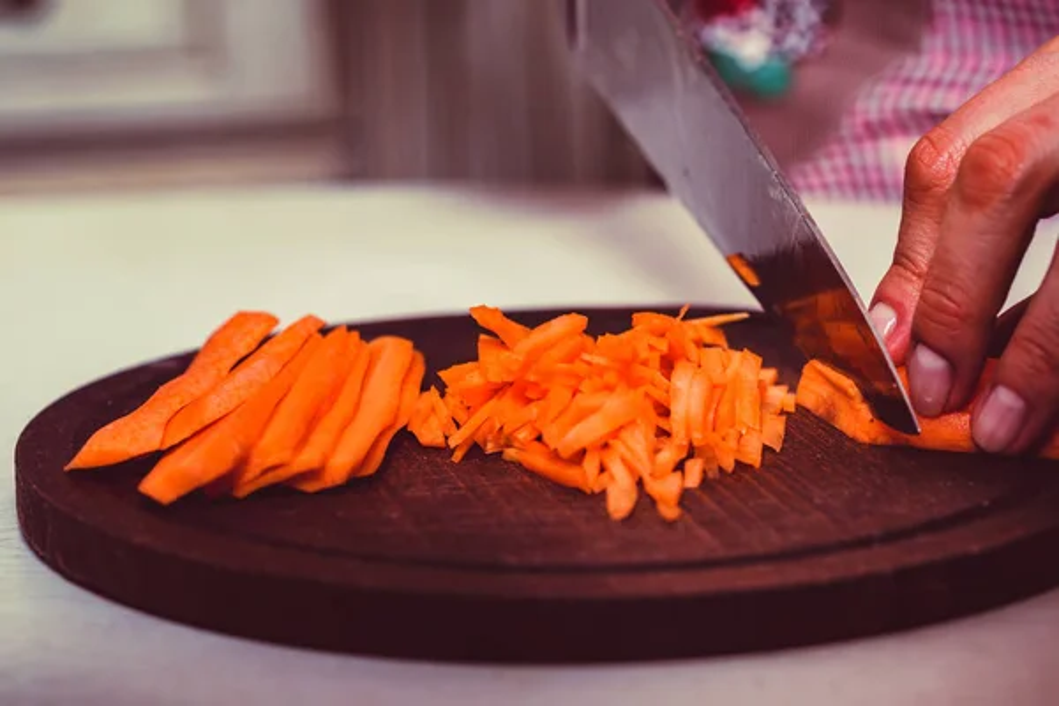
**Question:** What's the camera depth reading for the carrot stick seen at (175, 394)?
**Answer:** 60.8 centimetres

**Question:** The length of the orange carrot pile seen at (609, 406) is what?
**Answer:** 11.2 centimetres

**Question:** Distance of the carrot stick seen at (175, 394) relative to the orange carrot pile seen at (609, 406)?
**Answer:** 13.1 centimetres

